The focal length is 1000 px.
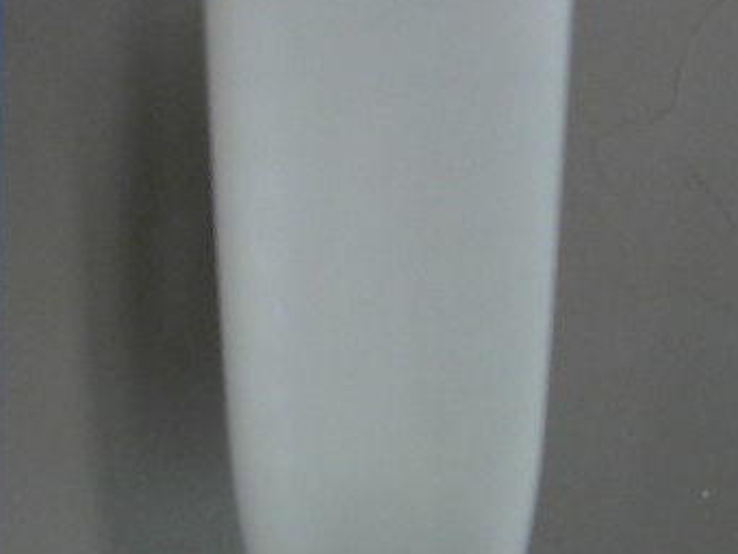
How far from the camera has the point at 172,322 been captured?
0.817ft

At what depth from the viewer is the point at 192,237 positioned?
0.807 feet

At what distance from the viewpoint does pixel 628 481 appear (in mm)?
283

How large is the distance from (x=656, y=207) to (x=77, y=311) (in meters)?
0.151

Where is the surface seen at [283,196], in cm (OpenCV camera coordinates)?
(-1.1, -1.1, 13.4)

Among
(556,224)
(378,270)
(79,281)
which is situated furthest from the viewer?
(556,224)

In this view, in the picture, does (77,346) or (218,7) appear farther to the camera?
(77,346)

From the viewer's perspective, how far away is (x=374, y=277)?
0.133m

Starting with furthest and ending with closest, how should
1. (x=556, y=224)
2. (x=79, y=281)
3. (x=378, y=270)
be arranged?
(x=556, y=224), (x=79, y=281), (x=378, y=270)

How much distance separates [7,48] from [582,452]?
0.181 meters

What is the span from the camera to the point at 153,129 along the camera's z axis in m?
0.238

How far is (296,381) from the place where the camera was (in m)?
0.137

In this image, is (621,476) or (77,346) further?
(621,476)

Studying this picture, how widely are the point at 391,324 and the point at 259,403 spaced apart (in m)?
0.023

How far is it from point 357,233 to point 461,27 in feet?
0.097

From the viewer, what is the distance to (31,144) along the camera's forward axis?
234mm

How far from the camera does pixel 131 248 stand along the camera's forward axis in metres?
0.243

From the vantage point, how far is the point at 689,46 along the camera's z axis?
0.261 metres

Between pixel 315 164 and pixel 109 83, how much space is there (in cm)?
12.1

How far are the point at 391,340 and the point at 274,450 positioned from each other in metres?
0.023

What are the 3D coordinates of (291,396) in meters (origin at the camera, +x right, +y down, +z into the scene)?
(-0.011, 0.016, 0.137)

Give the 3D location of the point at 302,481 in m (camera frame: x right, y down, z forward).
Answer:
(-0.009, 0.028, 0.137)
